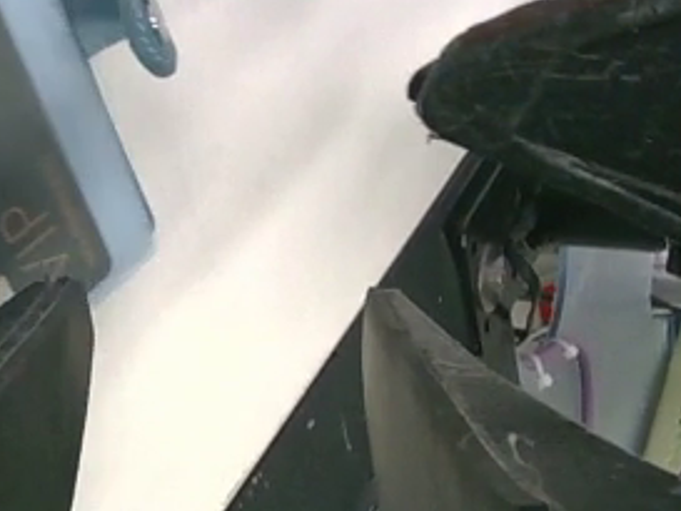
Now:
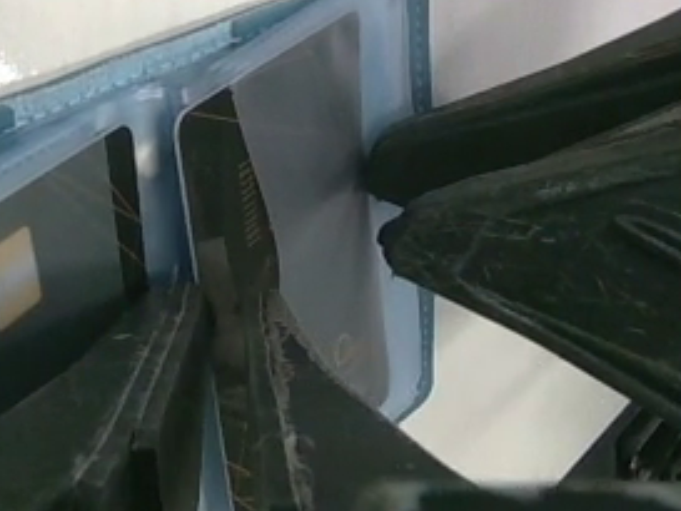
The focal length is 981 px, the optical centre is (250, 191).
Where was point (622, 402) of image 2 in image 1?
[438, 189]
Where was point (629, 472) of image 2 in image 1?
[464, 253]
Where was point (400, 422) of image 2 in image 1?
[133, 269]
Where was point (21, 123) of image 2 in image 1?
out of view
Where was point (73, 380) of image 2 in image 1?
on the gripper
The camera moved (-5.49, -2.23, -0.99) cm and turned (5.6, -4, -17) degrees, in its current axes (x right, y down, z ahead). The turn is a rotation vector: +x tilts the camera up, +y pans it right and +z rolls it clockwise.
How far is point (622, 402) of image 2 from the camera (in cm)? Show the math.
In image 1: (438, 189)
Lens distortion: small
With the camera's turn undone = (438, 189) rotated by (-5.6, 4, 17) degrees = (489, 351)
Disparity in x = 489 − 622 = -133 px
Pixels from centre = 489 − 250 = 239 px
Depth = (focal length × move right − pixels from centre × move ahead) / disparity = (981 × (-5.49) − 239 × (-0.99)) / (-133) = (-5385.69 − (-236.61)) / (-133) = -5149.08 / (-133) = 38.7 cm
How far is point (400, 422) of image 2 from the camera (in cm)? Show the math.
In image 1: (133, 269)
Lens distortion: small
With the camera's turn undone = (133, 269) rotated by (-5.6, 4, 17) degrees = (168, 336)
Disparity in x = 168 − 400 = -232 px
Pixels from centre = 168 − 250 = -82 px
Depth = (focal length × move right − pixels from centre × move ahead) / disparity = (981 × (-5.49) − (-82) × (-0.99)) / (-232) = (-5385.69 − 81.18) / (-232) = -5466.87 / (-232) = 23.6 cm
